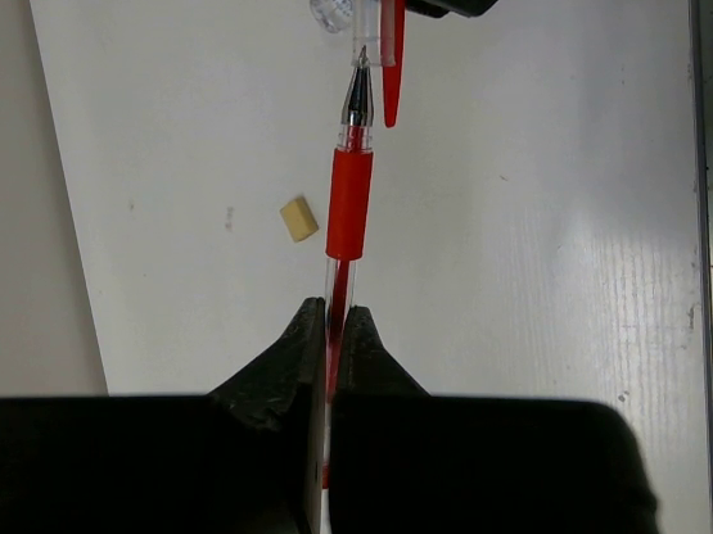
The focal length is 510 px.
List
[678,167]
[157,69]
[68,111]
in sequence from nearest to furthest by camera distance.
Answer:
[678,167]
[157,69]
[68,111]

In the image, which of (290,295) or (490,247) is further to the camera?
(290,295)

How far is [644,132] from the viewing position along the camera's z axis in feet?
0.937

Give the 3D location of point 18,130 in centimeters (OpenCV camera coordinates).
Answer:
(-42.9, -17.4, 63.3)

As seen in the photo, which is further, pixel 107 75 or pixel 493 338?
pixel 107 75

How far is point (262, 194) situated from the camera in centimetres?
46.4

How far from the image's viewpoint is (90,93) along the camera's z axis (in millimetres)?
593

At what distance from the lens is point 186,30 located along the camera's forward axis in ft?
1.572

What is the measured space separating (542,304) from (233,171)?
0.305 metres

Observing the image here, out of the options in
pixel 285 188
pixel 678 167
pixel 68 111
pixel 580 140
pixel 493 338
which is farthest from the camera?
pixel 68 111

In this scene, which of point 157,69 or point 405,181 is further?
point 157,69

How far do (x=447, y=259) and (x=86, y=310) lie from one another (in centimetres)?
55.9

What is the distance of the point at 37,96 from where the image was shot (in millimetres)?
651

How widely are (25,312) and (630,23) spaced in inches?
27.78

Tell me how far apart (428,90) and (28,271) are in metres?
0.567

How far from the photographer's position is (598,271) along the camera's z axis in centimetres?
31.4

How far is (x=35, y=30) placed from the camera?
64.5 cm

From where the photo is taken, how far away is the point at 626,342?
0.314m

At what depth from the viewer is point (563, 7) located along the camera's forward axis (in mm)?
295

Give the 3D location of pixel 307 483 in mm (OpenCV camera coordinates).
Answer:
(-8, 36, 83)

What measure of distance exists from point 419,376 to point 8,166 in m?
0.573

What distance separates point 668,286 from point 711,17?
0.148 m

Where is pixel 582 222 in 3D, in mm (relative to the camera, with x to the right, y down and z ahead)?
(142, -28, 314)
